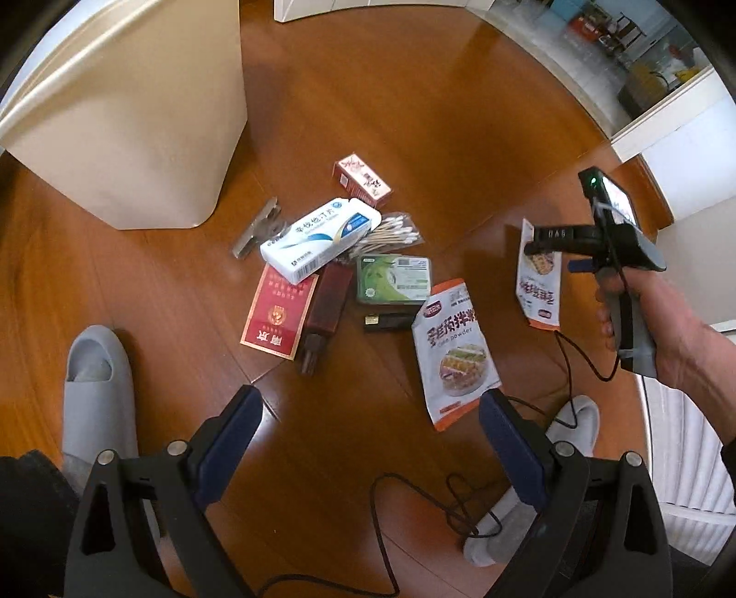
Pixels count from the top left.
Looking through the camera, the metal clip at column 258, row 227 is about 293 mm away.
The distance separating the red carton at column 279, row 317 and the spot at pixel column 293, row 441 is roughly 139 mm.
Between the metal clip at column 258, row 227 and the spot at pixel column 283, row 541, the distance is 387 mm.
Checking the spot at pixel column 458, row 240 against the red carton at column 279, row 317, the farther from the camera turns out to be the spot at pixel column 458, row 240.
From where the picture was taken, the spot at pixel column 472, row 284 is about 359 mm away.
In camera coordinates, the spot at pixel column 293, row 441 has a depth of 285 mm.
